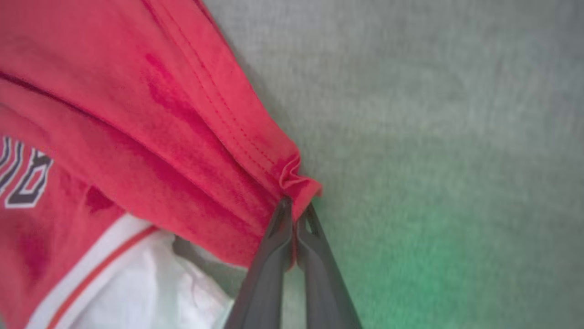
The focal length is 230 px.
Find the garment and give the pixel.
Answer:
[255,151]

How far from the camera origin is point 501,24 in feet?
0.24

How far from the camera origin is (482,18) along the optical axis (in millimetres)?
77

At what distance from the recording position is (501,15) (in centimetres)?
7.5

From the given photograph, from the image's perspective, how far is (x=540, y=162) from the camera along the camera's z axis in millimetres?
76

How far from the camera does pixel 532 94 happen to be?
0.07 m
